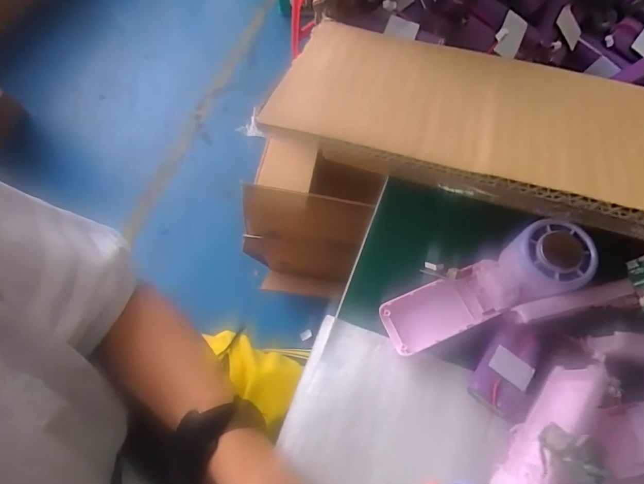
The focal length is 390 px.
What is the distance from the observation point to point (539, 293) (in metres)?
0.305

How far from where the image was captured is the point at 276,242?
2.478 ft

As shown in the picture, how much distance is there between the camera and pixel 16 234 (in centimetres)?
26.0

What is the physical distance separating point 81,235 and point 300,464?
0.246 m

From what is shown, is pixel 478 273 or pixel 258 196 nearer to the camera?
pixel 478 273

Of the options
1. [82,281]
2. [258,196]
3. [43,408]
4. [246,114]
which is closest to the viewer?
[43,408]

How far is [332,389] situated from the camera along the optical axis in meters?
0.306

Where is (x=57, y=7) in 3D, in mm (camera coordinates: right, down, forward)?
(-1011, -895, 1501)

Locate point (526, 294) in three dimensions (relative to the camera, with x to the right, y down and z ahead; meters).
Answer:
(0.160, 0.041, 0.308)

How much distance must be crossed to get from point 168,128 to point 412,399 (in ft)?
4.546

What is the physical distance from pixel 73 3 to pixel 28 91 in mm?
410

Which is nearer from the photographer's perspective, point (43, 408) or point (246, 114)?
point (43, 408)

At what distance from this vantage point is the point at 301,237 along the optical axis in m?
0.721

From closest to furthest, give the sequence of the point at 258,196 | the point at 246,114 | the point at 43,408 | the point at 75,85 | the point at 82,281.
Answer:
the point at 43,408
the point at 82,281
the point at 258,196
the point at 246,114
the point at 75,85

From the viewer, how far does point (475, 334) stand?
30.3cm

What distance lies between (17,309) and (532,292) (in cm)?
36.2

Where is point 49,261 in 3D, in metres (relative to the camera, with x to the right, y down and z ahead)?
(-0.192, 0.014, 0.277)

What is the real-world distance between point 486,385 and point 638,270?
0.141 metres

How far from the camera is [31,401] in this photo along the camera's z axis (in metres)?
0.246

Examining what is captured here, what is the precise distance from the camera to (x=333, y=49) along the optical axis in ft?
0.693

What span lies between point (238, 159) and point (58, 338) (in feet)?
3.299

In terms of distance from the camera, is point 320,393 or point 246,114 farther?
point 246,114

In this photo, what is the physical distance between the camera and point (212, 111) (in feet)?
4.157
